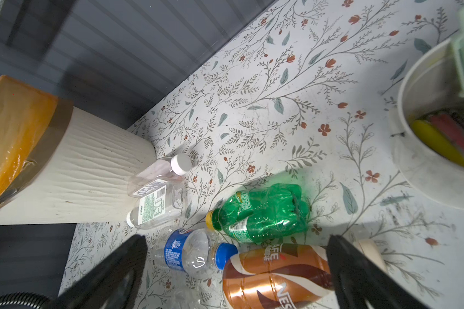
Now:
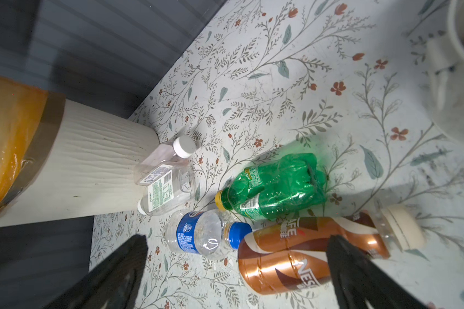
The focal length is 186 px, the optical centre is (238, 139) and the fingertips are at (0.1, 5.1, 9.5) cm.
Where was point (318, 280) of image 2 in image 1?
[294, 304]
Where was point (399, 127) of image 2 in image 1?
[372, 171]
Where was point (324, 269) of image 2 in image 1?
[300, 294]
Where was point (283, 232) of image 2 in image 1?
[267, 255]
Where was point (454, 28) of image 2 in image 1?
[400, 108]
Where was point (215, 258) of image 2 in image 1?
[199, 278]
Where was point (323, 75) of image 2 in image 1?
[313, 117]
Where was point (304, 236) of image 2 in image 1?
[285, 261]
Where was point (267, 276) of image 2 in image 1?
[248, 297]
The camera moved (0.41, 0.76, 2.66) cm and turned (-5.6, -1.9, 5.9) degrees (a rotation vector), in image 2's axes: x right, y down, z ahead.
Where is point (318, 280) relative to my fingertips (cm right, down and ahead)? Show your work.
In image 1: (294, 304)
Lens distortion: small, but non-square pixels can throw off triangulation
Depth by eye ≈ 16.5 cm
Right of the camera ≈ 7.1 cm
Down from the camera ≈ 11.7 cm
Offset = (right, down, depth) − fingertips = (7.1, 11.7, 16.5) − (0.1, 5.1, 9.5) = (7.0, 6.6, 7.0) cm
Between the fingers? no
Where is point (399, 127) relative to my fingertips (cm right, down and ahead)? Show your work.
In image 1: (372, 171)
Lens distortion: small
With the camera's turn undone = (372, 171) rotated by (5.6, 1.9, -5.9) degrees = (382, 139)
Parallax in x = 382 − 399 = -17 px
Pixels from centre = 382 − 238 = 144 px
Depth = (focal length × move right − pixels from centre × move ahead) / parallax = (186 × 0.41 − 144 × 2.66) / (-17) = (76.26 − 383.04) / (-17) = -306.78 / (-17) = 18.0 cm
Right of the camera = (x − centre x) × depth / focal length = (399 − 238) × 18.0 / 186 = 15.6 cm
Down from the camera = (y − centre y) × depth / focal length = (127 − 139) × 18.0 / 186 = -1.2 cm
Offset = (right, down, depth) − fingertips = (15.6, -1.2, 18.0) − (0.1, 5.1, 9.5) = (15.5, -6.3, 8.5) cm
Between the fingers? no
